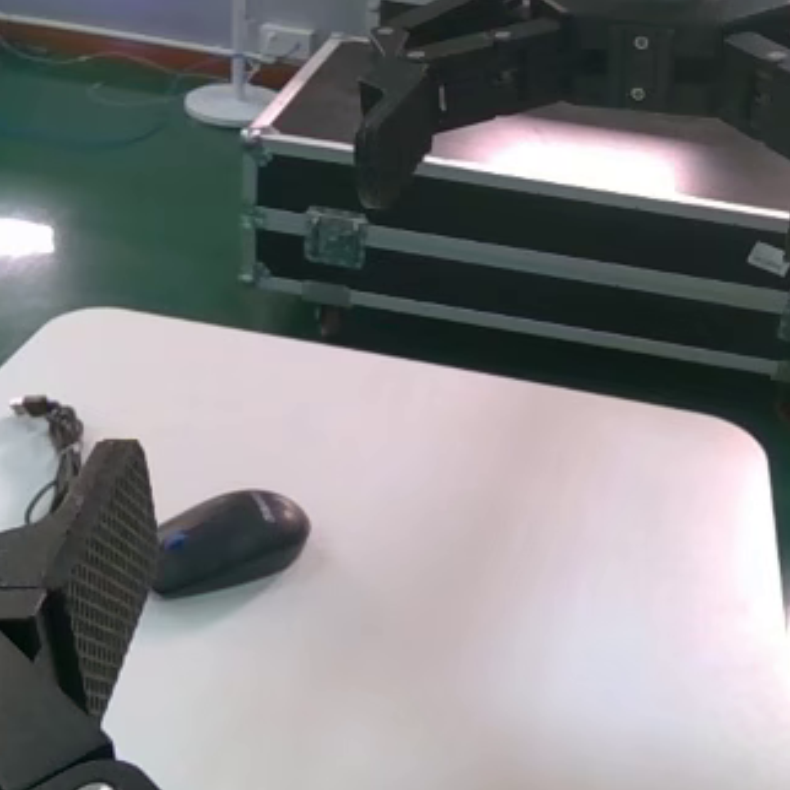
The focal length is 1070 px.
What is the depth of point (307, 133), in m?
2.08
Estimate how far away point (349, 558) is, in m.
0.65
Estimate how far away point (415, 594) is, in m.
0.63
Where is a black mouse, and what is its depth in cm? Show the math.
Location: (234, 538)
Opposite edges: (218, 499), (239, 582)
Apparent size = sqrt((239 - 218)^2 + (582 - 499)^2) = 86 px
True size: about 5.1 cm
Depth = focal length * true size / apparent size = 1070 * 5.1 / 86 = 63.5 cm
